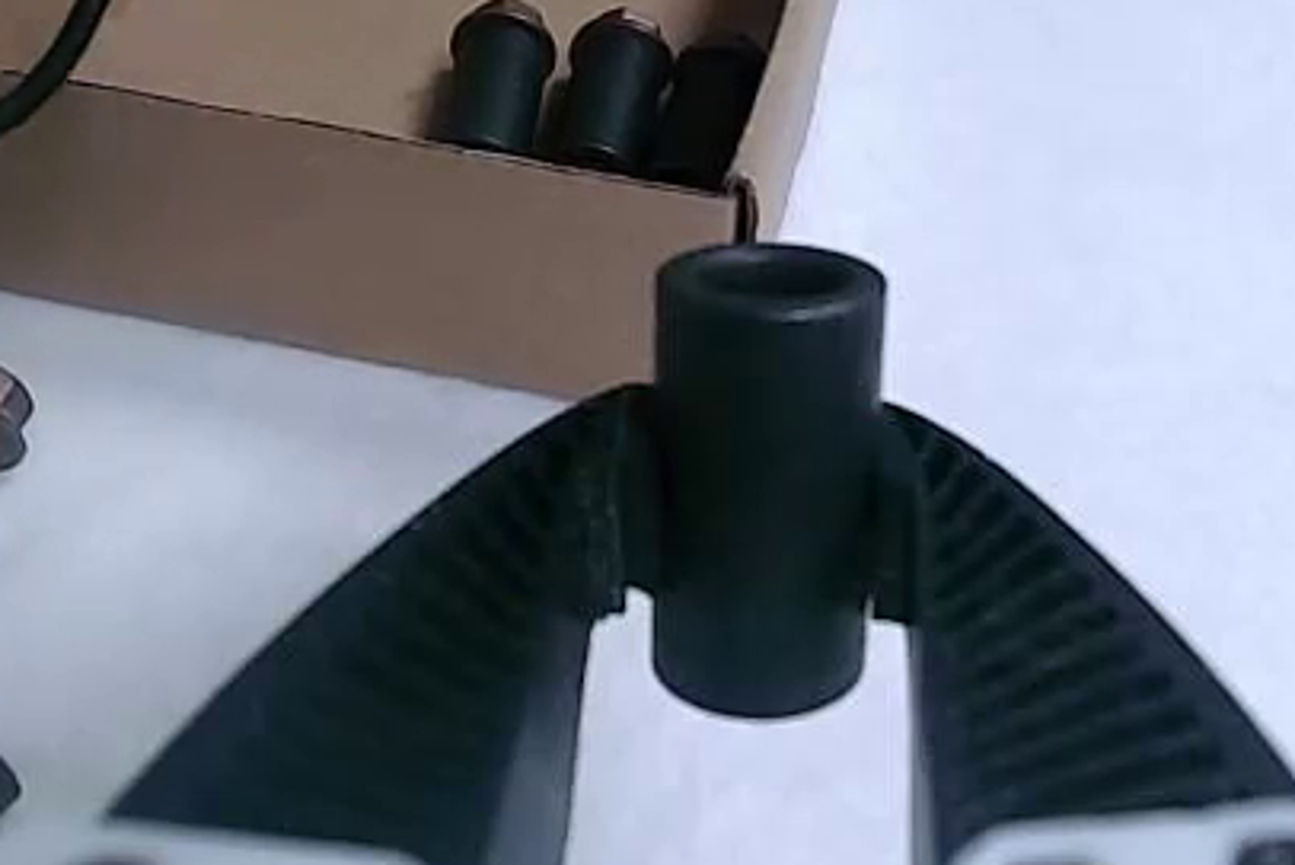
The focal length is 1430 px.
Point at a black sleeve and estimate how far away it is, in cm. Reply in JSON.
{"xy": [767, 368], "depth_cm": 11.9}
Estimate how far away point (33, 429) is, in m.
0.23
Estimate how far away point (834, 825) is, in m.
0.20
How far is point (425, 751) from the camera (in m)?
0.09
